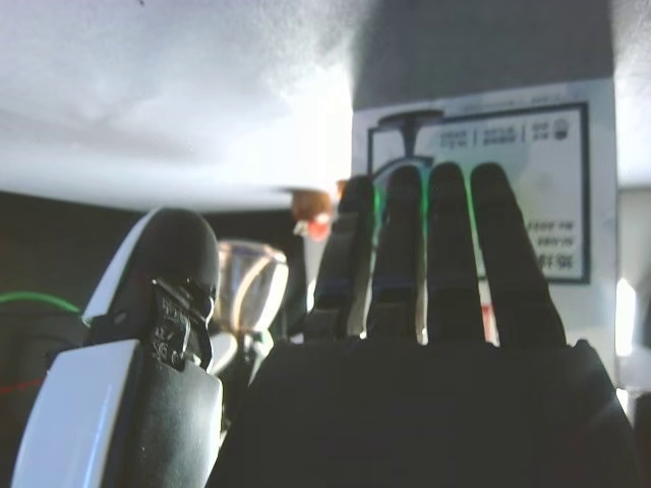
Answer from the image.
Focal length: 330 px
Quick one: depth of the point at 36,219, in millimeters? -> Approximately 627 mm.
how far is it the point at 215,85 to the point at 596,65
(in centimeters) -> Approximately 20.3 cm.
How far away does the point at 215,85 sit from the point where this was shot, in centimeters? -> Approximately 19.5 cm.
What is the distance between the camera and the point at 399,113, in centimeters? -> Approximately 20.5 cm.
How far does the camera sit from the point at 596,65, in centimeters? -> Approximately 15.7 cm.
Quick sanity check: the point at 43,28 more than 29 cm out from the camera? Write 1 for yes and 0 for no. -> 0
